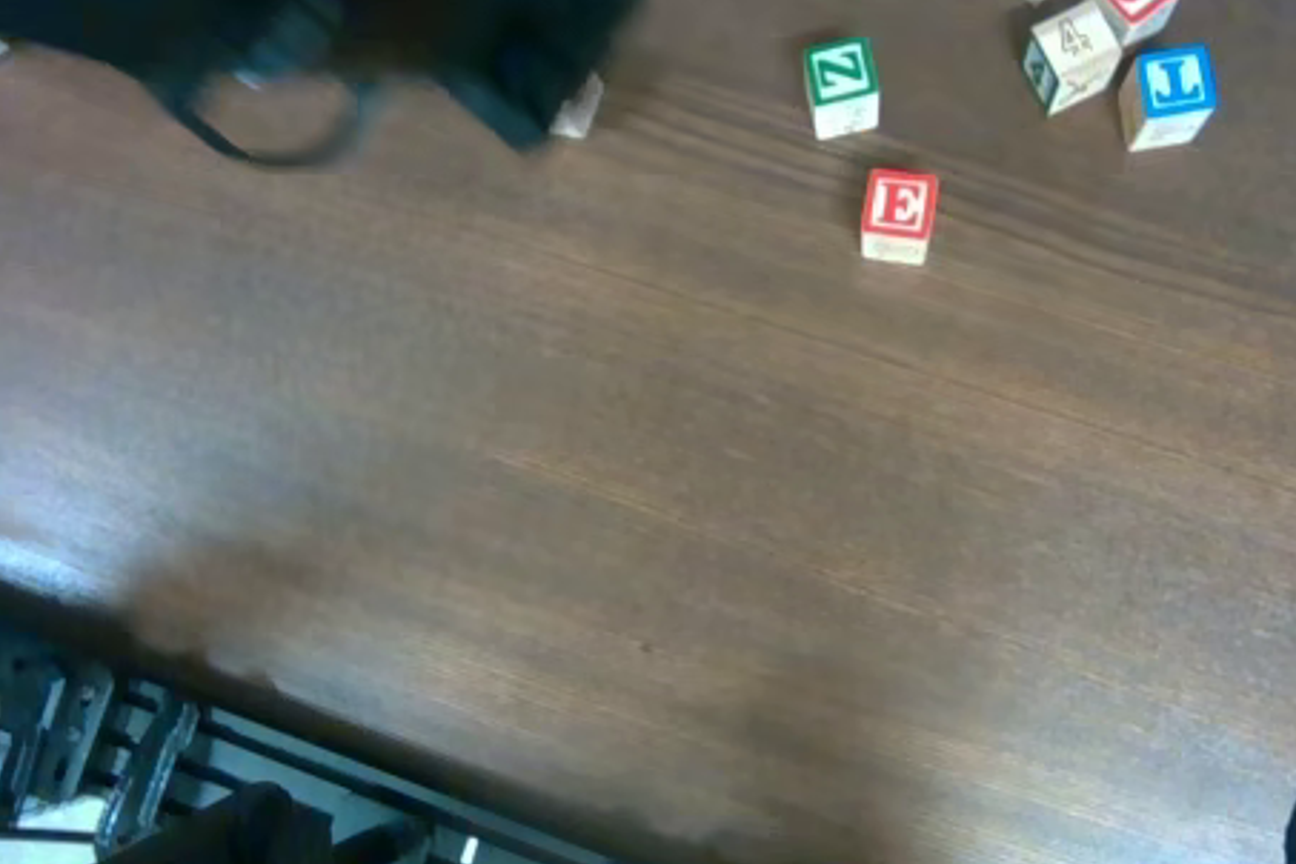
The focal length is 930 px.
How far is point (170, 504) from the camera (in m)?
0.47
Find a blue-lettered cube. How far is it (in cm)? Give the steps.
Pixel: (1165, 92)
Endpoints: (1160, 50), (1174, 143)
Size in the image = √((1174 − 1160)² + (143 − 50)²) = 94 px
True size ≈ 4.0 cm
Depth = focal length × true size / size in the image = 930 × 4.0 / 94 = 39.6 cm
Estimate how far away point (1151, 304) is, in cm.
42.7
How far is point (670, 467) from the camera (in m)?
0.44
